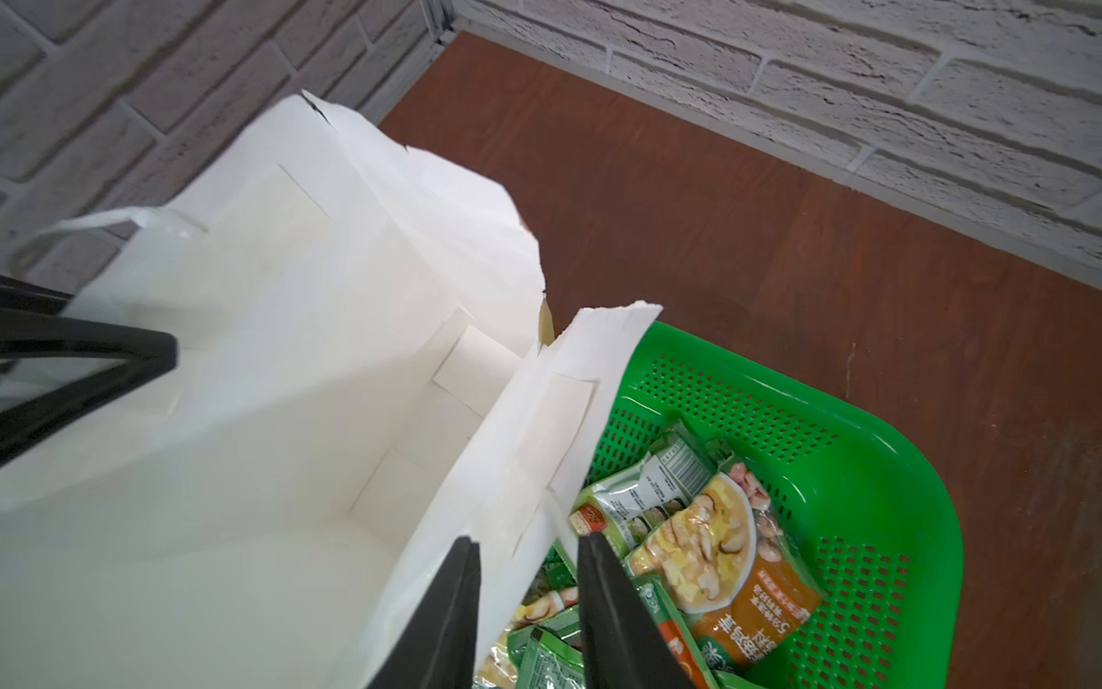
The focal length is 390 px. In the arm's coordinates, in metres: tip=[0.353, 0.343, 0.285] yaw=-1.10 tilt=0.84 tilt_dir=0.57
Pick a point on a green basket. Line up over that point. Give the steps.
Green basket: at (894, 477)
Going straight down, the gripper lands at: (546, 548)
Error right in the picture ≈ 0.215 m
Error up in the picture ≈ 0.028 m
Picture right, in the arm's axes = (cos(yaw), sin(yaw)) = (cos(-1.10), sin(-1.10)) = (0.454, -0.891)
Picture up, in the arm's axes = (-sin(yaw), cos(yaw)) = (0.891, 0.454)
Move = error right * picture right + error up * picture up = 0.215 * (0.454, -0.891) + 0.028 * (0.891, 0.454) = (0.123, -0.179) m
Goal = tip + move = (0.353, 0.343) + (0.123, -0.179) = (0.476, 0.164) m
Length of the move = sqrt(0.123^2 + (-0.179)^2) = 0.217 m
Lined up before moving (within 0.02 m)? 0.217 >= 0.02, so no
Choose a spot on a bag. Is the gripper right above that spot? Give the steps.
Bag: at (268, 418)
Going straight down, the gripper lands at: (546, 548)
Error right in the picture ≈ -0.178 m
Error up in the picture ≈ 0.054 m
Picture right, in the arm's axes = (cos(yaw), sin(yaw)) = (cos(-1.10), sin(-1.10)) = (0.454, -0.891)
Picture up, in the arm's axes = (-sin(yaw), cos(yaw)) = (0.891, 0.454)
Move = error right * picture right + error up * picture up = -0.178 * (0.454, -0.891) + 0.054 * (0.891, 0.454) = (-0.033, 0.183) m
Goal = tip + move = (0.353, 0.343) + (-0.033, 0.183) = (0.320, 0.526) m
Length of the move = sqrt((-0.033)^2 + 0.183^2) = 0.186 m
Lined up (within 0.02 m)? 0.186 >= 0.02, so no
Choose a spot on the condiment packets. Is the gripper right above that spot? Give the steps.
Condiment packets: at (715, 554)
Going straight down, the gripper lands at: (546, 548)
Error right in the picture ≈ 0.109 m
Error up in the picture ≈ -0.022 m
Picture right, in the arm's axes = (cos(yaw), sin(yaw)) = (cos(-1.10), sin(-1.10)) = (0.454, -0.891)
Picture up, in the arm's axes = (-sin(yaw), cos(yaw)) = (0.891, 0.454)
Move = error right * picture right + error up * picture up = 0.109 * (0.454, -0.891) + (-0.022) * (0.891, 0.454) = (0.030, -0.107) m
Goal = tip + move = (0.353, 0.343) + (0.030, -0.107) = (0.383, 0.236) m
Length of the move = sqrt(0.030^2 + (-0.107)^2) = 0.111 m
Lined up (within 0.02 m)? 0.111 >= 0.02, so no
